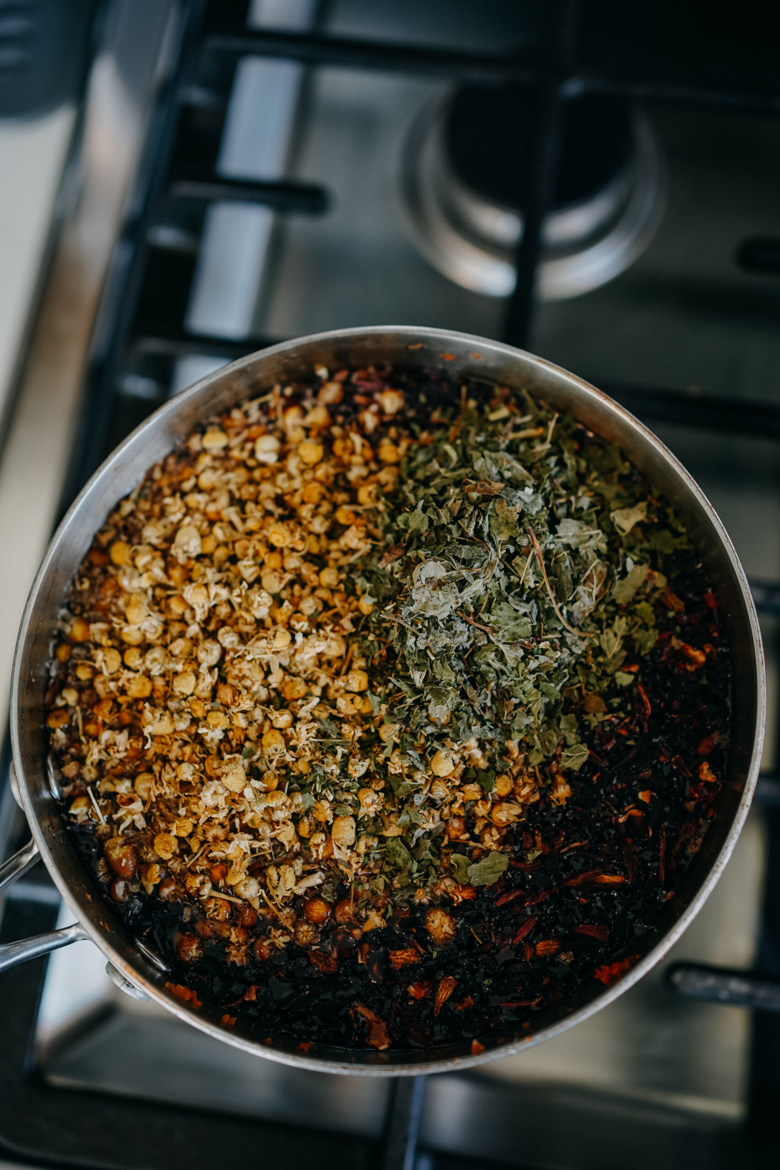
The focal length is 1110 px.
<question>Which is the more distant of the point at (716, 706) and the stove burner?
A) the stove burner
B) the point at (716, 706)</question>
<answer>A) the stove burner</answer>
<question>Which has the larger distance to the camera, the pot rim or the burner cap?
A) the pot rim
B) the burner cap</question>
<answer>B) the burner cap</answer>
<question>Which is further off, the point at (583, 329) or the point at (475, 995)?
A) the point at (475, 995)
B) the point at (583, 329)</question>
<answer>B) the point at (583, 329)</answer>
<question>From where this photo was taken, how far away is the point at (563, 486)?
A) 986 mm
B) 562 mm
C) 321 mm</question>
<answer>C) 321 mm</answer>
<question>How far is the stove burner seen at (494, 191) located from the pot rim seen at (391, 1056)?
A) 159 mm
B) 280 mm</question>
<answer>B) 280 mm</answer>
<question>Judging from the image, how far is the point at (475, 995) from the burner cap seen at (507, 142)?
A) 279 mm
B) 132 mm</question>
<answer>A) 279 mm</answer>
